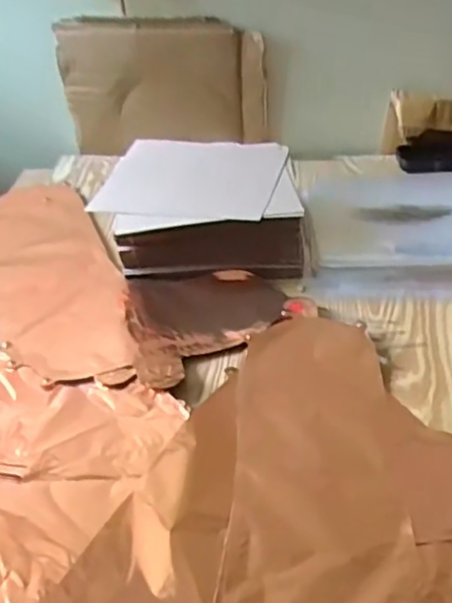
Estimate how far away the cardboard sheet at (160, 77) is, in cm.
82.4
